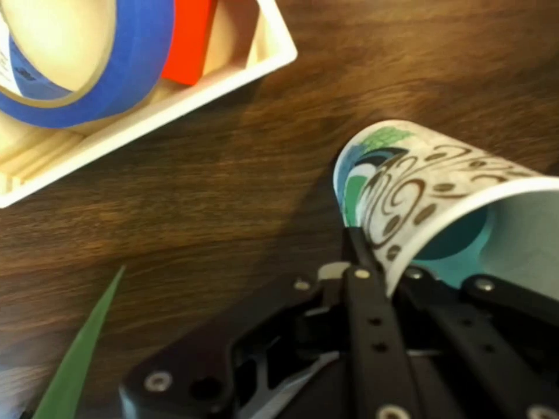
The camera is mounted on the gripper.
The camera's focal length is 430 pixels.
estimated 3D distance, the spot at (75, 315) to the spot at (140, 138): 133 mm.
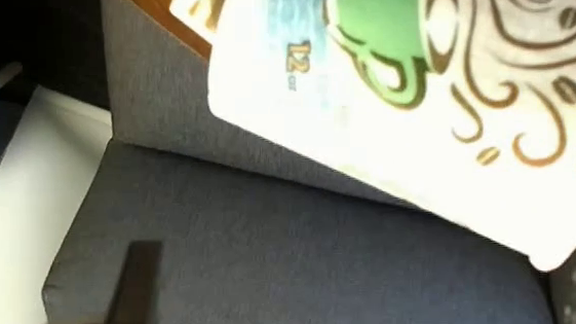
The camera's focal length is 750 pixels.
estimated 3D distance, the spot at (39, 70) to the spot at (253, 48): 1783 mm.
